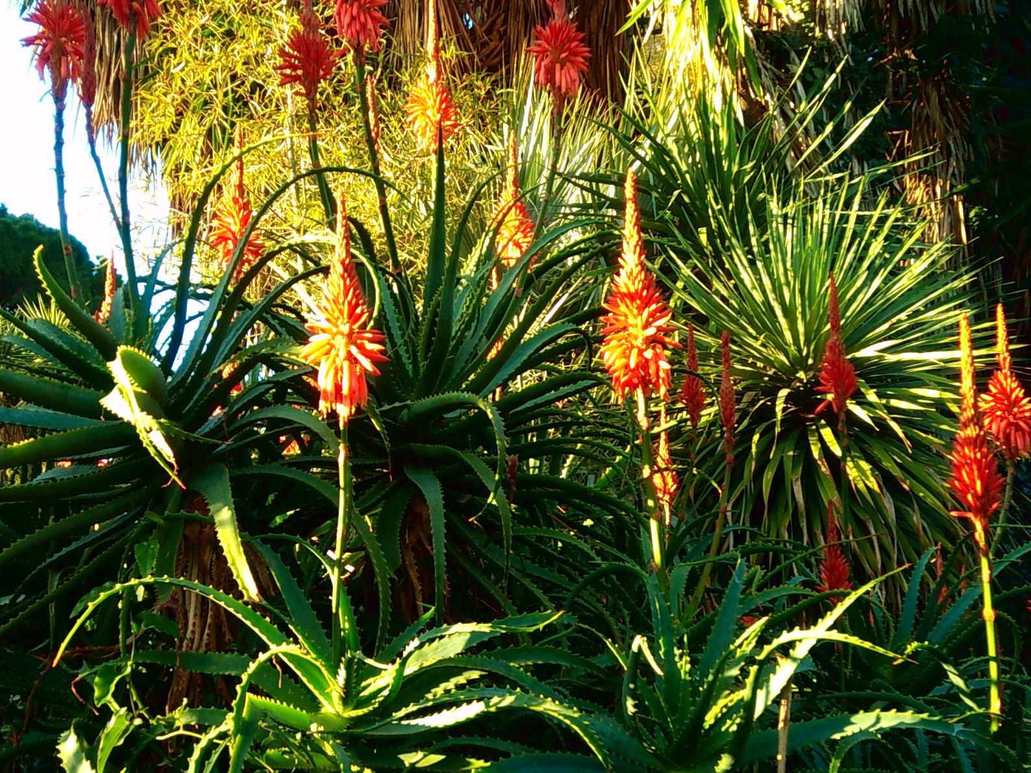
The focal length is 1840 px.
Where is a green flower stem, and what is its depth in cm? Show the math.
Pixel: (124, 169)
Edges: (126, 38), (138, 333)
Apparent size = √((138 - 126)² + (333 - 38)²) = 295 px
Physical size ≈ 35.5 cm
Depth = focal length · physical size / apparent size = 1840 · 35.5 / 295 = 221.4 cm
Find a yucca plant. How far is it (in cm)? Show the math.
Pixel: (793, 357)
Edges: (796, 196), (875, 572)
Apparent size = √((875 - 796)² + (572 - 196)²) = 384 px
Physical size ≈ 92.7 cm
Depth = focal length · physical size / apparent size = 1840 · 92.7 / 384 = 444.2 cm
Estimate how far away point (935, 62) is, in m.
5.940
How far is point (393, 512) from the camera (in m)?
2.214
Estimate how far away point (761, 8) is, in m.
6.120
